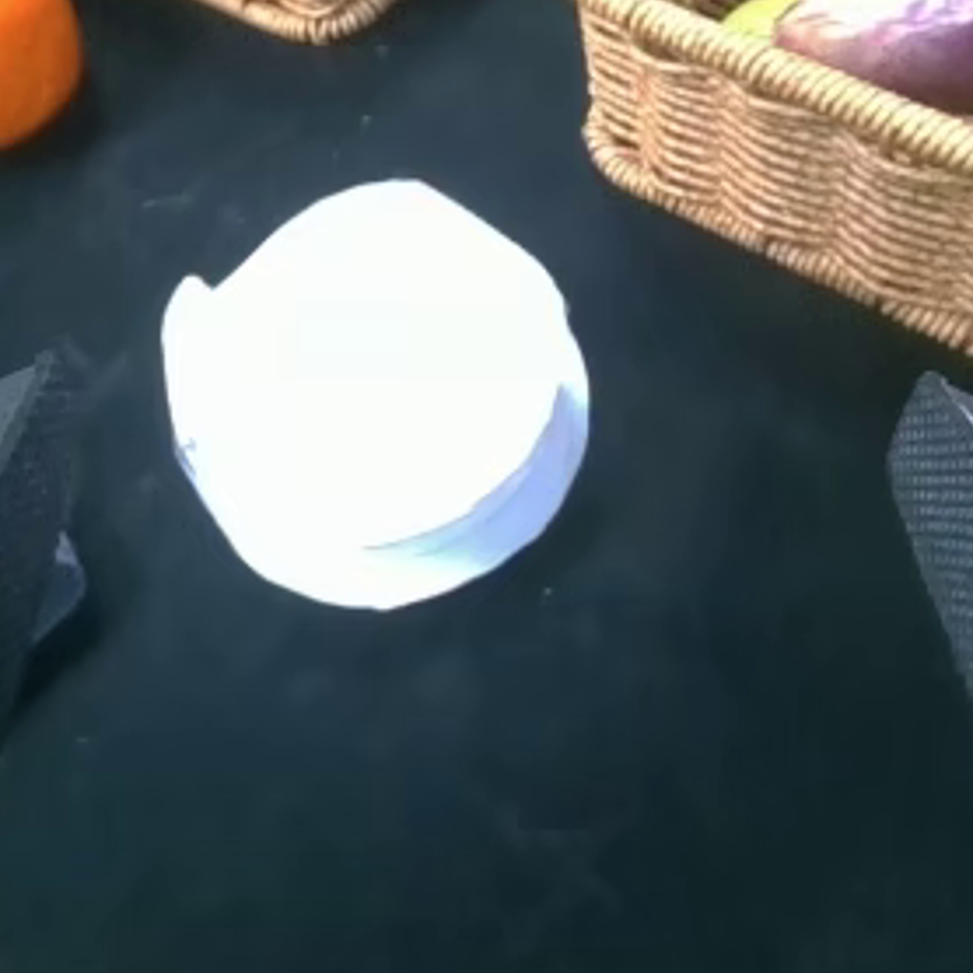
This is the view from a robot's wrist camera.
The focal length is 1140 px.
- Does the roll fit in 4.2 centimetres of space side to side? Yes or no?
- no
